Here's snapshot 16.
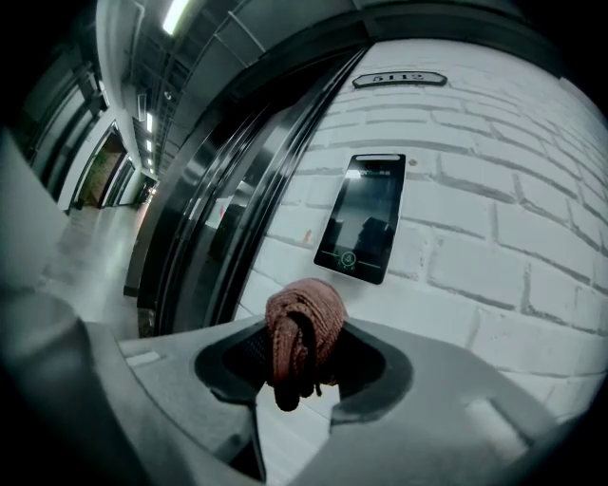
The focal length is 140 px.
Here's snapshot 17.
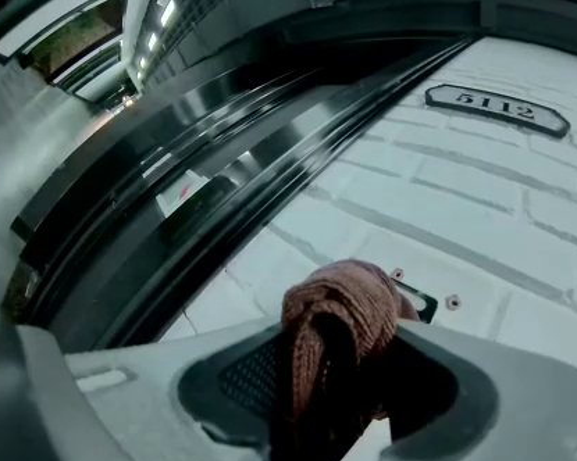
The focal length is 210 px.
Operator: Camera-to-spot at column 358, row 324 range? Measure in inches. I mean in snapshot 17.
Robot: 3
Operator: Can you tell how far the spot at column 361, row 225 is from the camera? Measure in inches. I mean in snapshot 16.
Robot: 6
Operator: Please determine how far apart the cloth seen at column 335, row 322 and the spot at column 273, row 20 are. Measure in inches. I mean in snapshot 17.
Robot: 107
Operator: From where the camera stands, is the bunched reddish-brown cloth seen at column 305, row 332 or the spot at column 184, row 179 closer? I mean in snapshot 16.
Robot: bunched reddish-brown cloth seen at column 305, row 332
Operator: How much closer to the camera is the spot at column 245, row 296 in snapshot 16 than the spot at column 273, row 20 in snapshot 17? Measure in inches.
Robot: 56
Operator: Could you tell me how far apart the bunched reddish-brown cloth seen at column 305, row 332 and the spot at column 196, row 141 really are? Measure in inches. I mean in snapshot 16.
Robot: 99
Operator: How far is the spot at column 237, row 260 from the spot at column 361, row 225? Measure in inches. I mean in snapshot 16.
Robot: 8
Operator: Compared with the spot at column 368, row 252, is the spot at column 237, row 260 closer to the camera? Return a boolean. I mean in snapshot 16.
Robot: False
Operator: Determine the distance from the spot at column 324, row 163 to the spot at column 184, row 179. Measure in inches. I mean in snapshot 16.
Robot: 82
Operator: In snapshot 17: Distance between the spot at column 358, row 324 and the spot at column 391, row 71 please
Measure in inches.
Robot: 20
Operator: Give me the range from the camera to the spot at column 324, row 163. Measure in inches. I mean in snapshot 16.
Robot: 9
